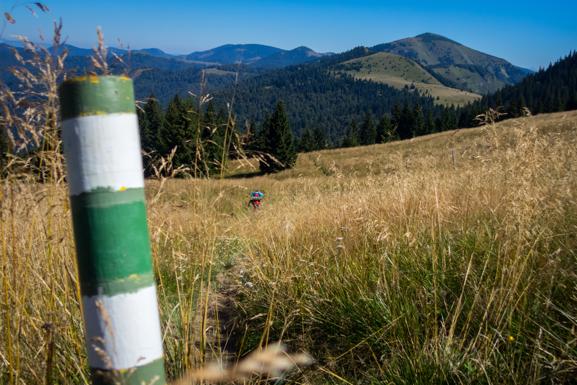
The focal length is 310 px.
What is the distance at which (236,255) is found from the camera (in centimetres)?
420

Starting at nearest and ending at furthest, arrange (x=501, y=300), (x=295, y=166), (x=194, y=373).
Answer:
1. (x=194, y=373)
2. (x=501, y=300)
3. (x=295, y=166)

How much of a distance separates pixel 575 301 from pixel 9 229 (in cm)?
392

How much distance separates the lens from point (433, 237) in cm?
195

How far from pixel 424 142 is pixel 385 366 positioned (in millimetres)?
27256

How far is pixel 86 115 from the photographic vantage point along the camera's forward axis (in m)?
0.68

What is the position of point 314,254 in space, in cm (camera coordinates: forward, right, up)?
(281, 24, -56)

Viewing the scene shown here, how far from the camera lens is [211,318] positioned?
242 cm

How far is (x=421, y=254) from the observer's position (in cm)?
221

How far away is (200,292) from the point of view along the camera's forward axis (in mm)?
1380

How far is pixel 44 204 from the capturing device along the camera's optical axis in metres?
2.59

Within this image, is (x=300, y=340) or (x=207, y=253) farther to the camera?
(x=300, y=340)

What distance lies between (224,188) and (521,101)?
6456 centimetres

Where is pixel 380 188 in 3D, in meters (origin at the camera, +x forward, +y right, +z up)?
(4.28, 1.26, 0.06)

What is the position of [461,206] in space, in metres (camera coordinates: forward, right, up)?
(2.83, 1.58, -0.13)

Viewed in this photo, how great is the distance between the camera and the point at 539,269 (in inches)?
64.3

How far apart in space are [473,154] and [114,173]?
4573 millimetres

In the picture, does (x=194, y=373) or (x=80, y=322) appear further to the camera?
(x=80, y=322)

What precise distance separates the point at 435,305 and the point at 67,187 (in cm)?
211

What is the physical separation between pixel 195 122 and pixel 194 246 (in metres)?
27.6

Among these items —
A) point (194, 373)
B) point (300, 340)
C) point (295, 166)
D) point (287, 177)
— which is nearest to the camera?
point (194, 373)

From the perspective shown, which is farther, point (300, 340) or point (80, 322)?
point (300, 340)

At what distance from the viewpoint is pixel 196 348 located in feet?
6.44
